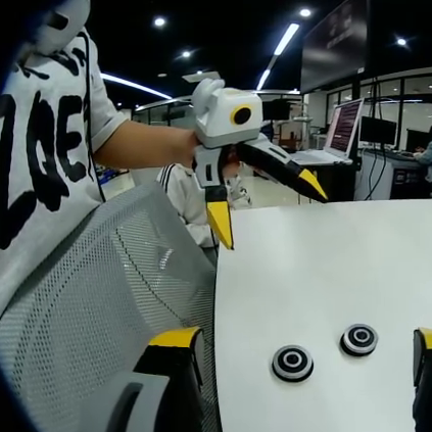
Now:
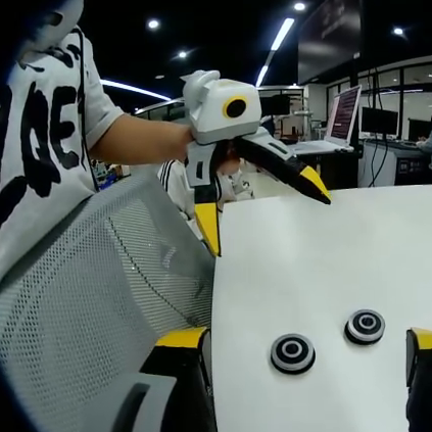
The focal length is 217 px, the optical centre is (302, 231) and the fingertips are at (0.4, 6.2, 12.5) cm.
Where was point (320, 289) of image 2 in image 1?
[317, 302]
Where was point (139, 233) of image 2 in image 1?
[142, 239]
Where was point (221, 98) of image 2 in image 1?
[229, 106]
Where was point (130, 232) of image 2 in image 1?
[134, 240]
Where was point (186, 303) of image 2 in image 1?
[187, 310]
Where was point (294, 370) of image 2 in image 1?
[294, 378]
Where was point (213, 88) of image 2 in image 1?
[222, 96]
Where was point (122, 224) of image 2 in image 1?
[127, 232]
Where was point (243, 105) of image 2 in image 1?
[248, 113]
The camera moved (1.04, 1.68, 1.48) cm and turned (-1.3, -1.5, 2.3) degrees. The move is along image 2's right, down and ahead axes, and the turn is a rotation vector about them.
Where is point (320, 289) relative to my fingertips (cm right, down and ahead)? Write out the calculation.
Match in image 1: (317, 302)
Lens distortion: small
Without the rotation = (317, 302) rotated by (1.3, 1.5, -2.3) degrees = (325, 296)
Shift in y = 296 - 289 = 7 px, too small to triangulate
Depth by eye: about 28.8 cm
Right of the camera: about 2.4 cm
Down from the camera: about 7.9 cm
Offset = (right, down, depth) - fingertips = (2.4, 7.9, 28.8) - (0.4, 6.2, 12.5) = (2.0, 1.7, 16.3) cm
Would closing now pinch that exact spot? no
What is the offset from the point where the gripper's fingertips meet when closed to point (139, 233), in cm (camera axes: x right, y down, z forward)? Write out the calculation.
Match in image 1: (142, 239)
Lens distortion: too large to triangulate
Depth by eye: about 21.0 cm
Right of the camera: about -19.9 cm
Down from the camera: about 0.2 cm
Offset = (right, down, depth) - fingertips = (-19.9, 0.2, 21.0) - (0.4, 6.2, 12.5) = (-20.3, -6.0, 8.5) cm
Would closing now pinch that exact spot? no
